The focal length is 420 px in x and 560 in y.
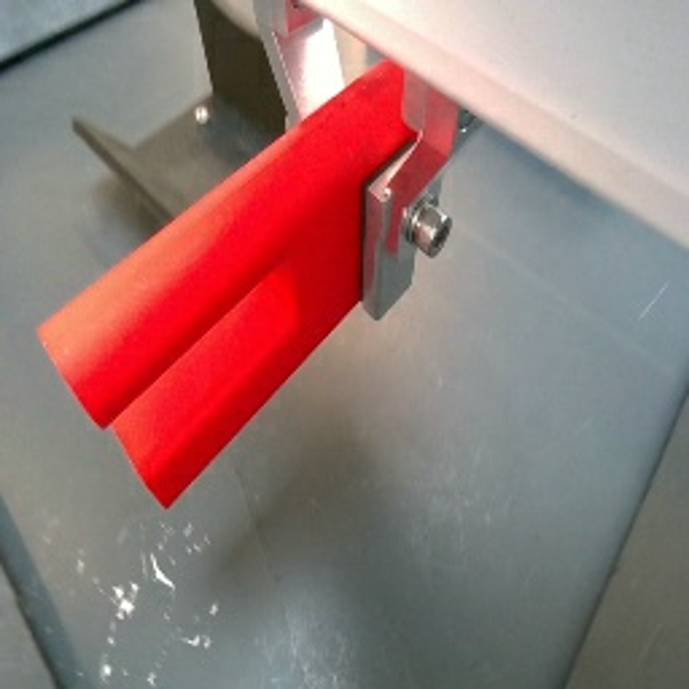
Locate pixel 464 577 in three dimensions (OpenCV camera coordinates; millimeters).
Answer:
(50, 69, 165)

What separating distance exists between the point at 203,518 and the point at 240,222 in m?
0.11

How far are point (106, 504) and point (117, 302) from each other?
0.402 ft

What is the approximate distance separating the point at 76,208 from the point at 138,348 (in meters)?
0.23

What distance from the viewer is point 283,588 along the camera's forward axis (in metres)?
0.17

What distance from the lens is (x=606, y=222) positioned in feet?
0.82

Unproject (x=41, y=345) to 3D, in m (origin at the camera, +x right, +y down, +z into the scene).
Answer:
(-0.158, 0.001, 0.223)

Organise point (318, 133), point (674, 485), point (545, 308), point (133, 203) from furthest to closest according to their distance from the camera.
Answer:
point (133, 203), point (545, 308), point (674, 485), point (318, 133)

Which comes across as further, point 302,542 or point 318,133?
point 302,542

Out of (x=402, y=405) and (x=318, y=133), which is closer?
(x=318, y=133)

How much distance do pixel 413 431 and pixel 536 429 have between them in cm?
5.7

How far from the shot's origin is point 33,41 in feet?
1.18

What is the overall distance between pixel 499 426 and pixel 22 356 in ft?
0.80

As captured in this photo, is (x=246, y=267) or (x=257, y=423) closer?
(x=246, y=267)

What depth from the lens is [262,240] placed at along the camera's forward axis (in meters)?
0.11

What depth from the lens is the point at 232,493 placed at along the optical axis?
0.18 m

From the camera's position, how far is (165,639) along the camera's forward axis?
159 mm

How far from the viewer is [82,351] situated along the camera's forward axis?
0.09 m

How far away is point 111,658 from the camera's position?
0.514 feet

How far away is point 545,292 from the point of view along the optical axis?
0.747 feet

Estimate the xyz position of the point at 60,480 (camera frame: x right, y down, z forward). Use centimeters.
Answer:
(-12.5, 4.6, 18.9)

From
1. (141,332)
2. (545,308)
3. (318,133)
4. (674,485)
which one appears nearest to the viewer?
(141,332)

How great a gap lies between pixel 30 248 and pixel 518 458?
29.1cm
